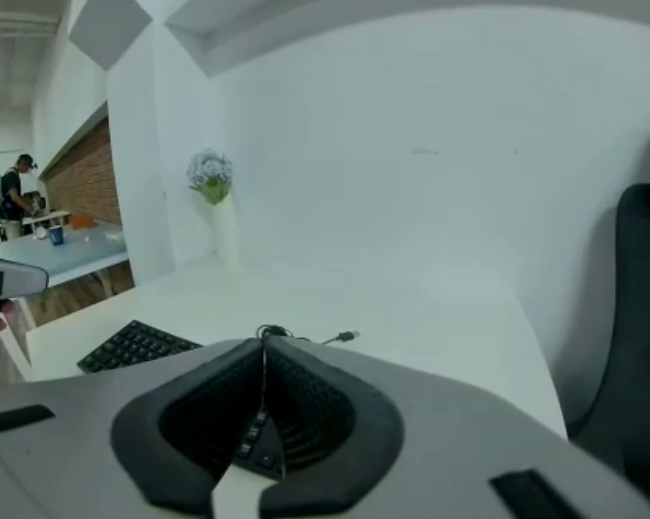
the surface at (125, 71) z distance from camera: 0.424m
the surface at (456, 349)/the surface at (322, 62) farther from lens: the surface at (322, 62)
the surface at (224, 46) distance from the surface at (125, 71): 0.342m
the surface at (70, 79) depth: 0.724m
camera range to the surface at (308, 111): 0.475m
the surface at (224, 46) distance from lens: 0.470m
